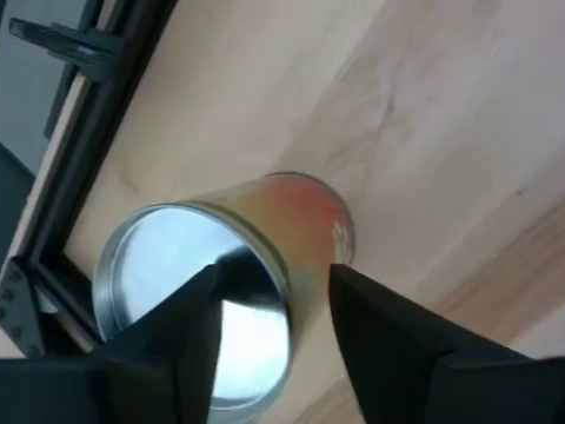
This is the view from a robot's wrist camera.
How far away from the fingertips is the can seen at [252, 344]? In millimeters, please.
20
